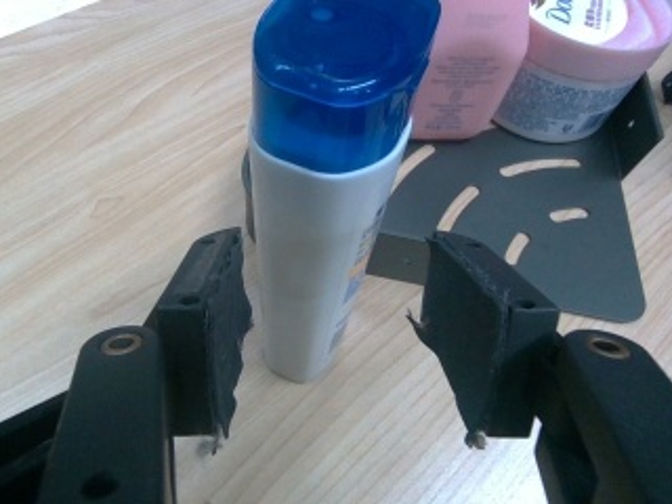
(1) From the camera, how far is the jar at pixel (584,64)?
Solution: The camera is 0.262 metres from the jar at pixel (584,64).
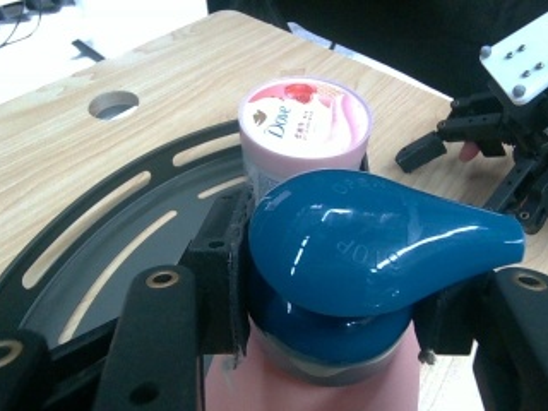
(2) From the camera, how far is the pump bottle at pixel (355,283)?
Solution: The camera is 0.071 metres from the pump bottle at pixel (355,283).
